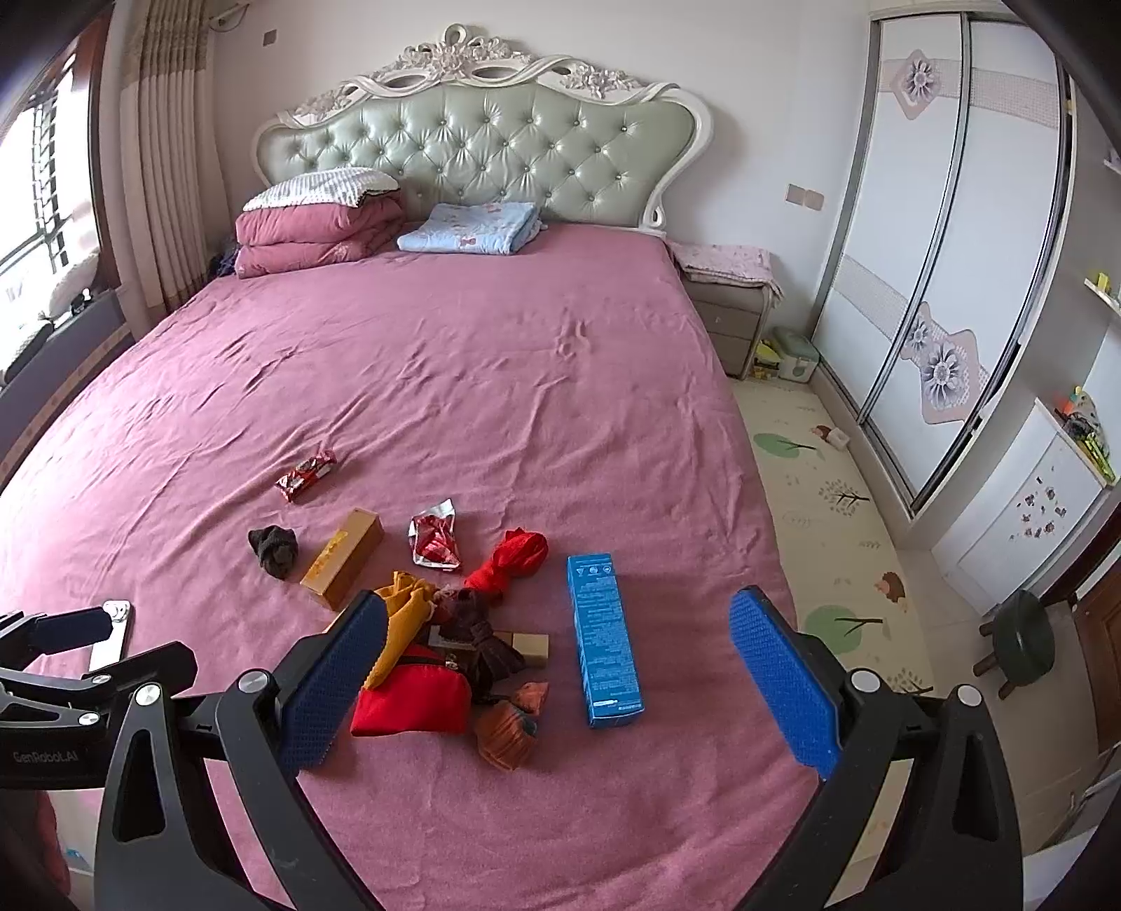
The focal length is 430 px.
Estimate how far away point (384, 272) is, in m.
1.173
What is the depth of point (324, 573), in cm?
41.1
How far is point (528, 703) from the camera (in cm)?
33.7
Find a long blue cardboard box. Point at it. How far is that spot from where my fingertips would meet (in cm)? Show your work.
Where the fingertips would meet: at (562, 589), depth ≈ 12.9 cm
Long blue cardboard box: at (604, 638), depth ≈ 37.5 cm
Forward = object depth - fingertip depth = 37.5 - 12.9 = 24.6 cm
Right of the fingertips ≈ 4.2 cm
Down from the fingertips ≈ 11.8 cm
Total distance = sqrt(forward^2 + right^2 + down^2) = sqrt(24.6^2 + 4.2^2 + 11.8^2) = 27.6 cm
